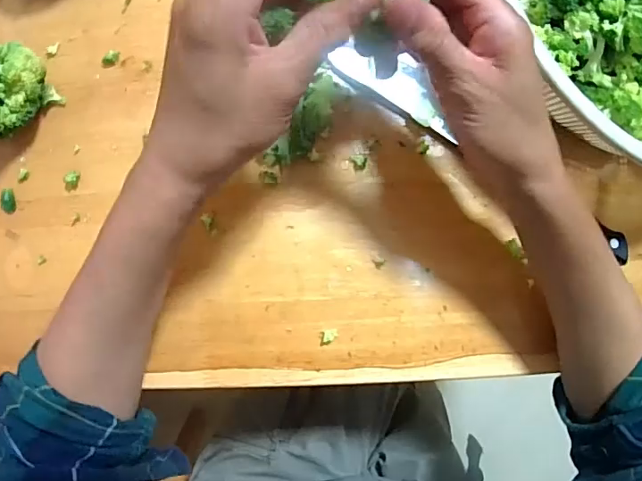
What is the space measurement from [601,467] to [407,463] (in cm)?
23.3

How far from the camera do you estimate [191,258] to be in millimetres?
337

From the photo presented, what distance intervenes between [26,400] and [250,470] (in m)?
0.266

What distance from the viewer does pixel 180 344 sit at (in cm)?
33.3

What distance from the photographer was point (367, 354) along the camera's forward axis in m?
0.340

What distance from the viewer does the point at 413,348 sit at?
13.50 inches

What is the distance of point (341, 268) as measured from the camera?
34.3 centimetres

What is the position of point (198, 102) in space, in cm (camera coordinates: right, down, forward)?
(-4.7, -5.5, 21.0)

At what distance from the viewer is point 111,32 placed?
343 mm

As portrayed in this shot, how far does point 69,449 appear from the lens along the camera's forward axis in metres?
0.258

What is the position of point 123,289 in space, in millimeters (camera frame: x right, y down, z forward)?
(-94, 22, 251)

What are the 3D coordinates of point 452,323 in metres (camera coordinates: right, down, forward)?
(0.085, 0.052, 0.345)

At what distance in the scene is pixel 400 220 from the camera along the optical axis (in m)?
0.351

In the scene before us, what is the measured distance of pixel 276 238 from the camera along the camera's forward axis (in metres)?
0.344
